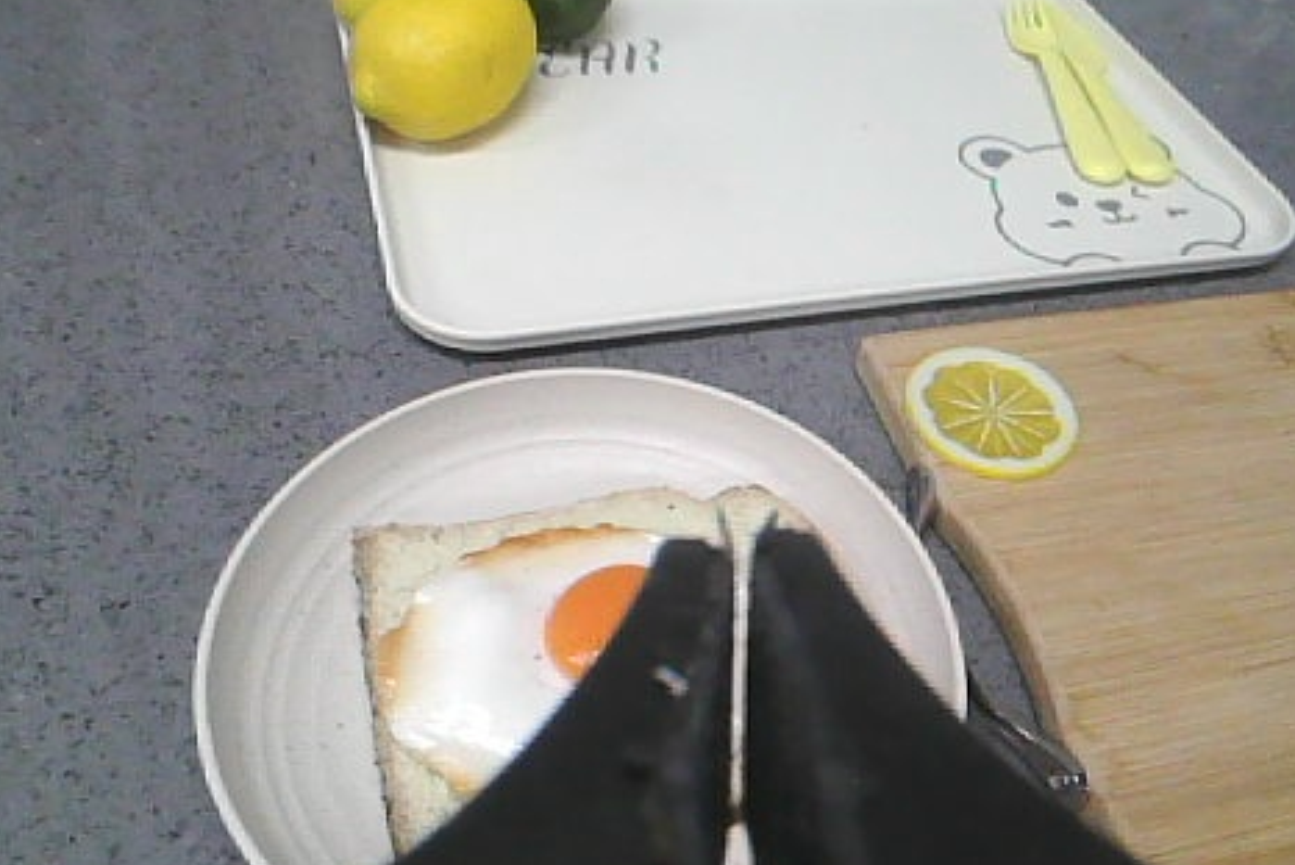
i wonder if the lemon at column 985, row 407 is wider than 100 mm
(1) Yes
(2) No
2
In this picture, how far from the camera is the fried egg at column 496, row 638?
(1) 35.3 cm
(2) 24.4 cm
1
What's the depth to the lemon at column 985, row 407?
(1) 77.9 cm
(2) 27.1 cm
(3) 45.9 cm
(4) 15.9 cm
3
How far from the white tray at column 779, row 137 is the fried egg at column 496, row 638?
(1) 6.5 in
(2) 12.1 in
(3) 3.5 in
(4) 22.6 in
2
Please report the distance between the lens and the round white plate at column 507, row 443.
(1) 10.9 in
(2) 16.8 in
2
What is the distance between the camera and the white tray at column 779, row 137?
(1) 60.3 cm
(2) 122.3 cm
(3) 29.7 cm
1
